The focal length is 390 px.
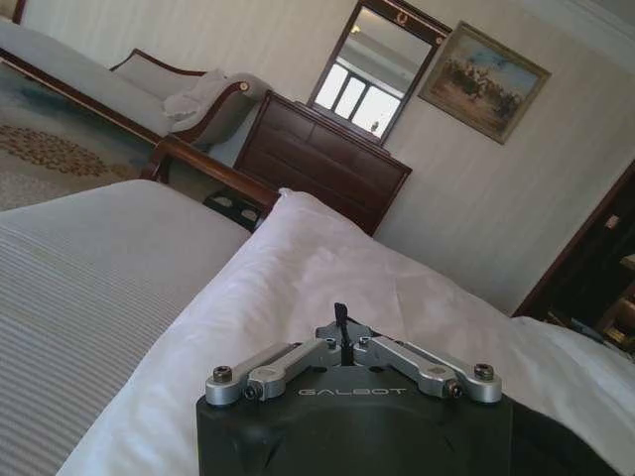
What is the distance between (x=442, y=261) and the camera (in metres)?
3.43

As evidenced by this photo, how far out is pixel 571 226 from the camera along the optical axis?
3263 millimetres

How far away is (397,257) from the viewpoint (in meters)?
1.26

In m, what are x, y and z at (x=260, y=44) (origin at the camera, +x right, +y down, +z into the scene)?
(-0.466, -1.562, 3.048)

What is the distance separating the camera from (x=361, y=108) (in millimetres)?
3104

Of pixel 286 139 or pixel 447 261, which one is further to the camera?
pixel 447 261

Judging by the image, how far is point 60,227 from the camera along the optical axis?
31.76 inches

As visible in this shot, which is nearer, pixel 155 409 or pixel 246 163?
pixel 155 409

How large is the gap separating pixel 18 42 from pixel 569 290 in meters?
4.43

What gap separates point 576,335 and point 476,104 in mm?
2145

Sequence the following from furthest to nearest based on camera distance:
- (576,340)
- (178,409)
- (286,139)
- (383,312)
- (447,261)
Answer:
1. (447,261)
2. (286,139)
3. (576,340)
4. (383,312)
5. (178,409)

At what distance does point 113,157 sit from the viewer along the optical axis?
2540 mm

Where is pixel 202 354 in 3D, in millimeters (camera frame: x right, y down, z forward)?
(-134, 127, 448)

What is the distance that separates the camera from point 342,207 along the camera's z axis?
289.1 cm

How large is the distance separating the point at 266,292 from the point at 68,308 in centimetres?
31.6

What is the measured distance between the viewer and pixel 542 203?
323.2 centimetres

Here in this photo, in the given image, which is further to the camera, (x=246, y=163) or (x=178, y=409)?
(x=246, y=163)

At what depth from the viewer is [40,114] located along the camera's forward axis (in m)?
2.56

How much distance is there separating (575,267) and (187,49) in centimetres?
362.1

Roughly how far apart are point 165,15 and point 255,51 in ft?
2.47

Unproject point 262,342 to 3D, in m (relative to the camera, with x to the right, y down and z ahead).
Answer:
(-0.074, 0.128, 0.504)

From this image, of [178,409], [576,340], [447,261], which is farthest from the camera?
[447,261]

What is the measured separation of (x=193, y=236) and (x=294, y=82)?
2380 millimetres
